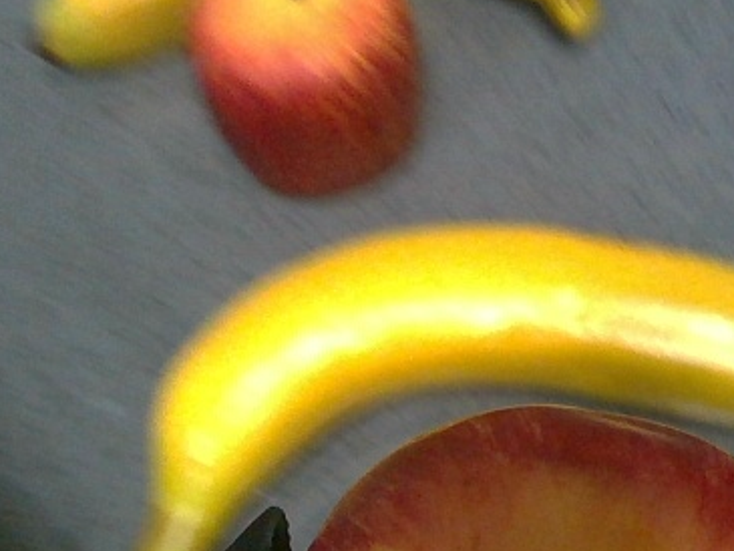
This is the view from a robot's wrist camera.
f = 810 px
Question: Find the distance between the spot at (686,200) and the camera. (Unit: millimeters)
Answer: 234 mm

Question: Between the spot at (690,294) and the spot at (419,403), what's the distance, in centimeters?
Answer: 7.7 cm

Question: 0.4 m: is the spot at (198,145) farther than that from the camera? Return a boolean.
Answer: false

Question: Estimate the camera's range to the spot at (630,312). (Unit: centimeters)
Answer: 18.3 cm

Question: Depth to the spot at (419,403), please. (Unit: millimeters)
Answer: 216 mm

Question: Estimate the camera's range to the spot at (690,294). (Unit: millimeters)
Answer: 182 mm

